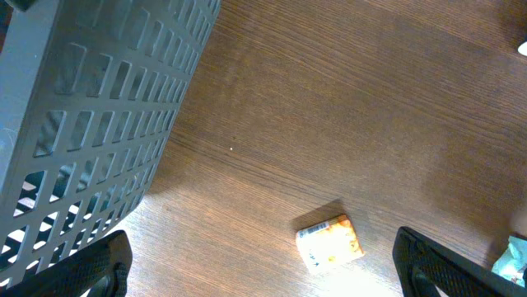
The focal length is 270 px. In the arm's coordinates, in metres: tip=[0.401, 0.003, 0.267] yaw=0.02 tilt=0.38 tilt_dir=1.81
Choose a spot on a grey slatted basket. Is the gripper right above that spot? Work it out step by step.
Grey slatted basket: pixel (100, 57)
Going straight down, the gripper lands at: (280, 157)
Gap right in the image ≈ -0.098 m
Gap up in the image ≈ 0.080 m
Image right, in the arm's axes = (cos(yaw), sin(yaw)) = (cos(0.02), sin(0.02)) = (1.000, 0.020)
Image up, in the arm's axes = (-sin(yaw), cos(yaw)) = (-0.020, 1.000)
Move = gap right * image right + gap up * image up = -0.098 * (1.000, 0.020) + 0.080 * (-0.020, 1.000) = (-0.100, 0.078) m
New position = tip + move = (0.401, 0.003) + (-0.100, 0.078) = (0.301, 0.081) m
Distance to move = sqrt((-0.100)^2 + 0.078^2) = 0.127 m
Lined up (within 0.02 m)? 0.127 >= 0.02, so no
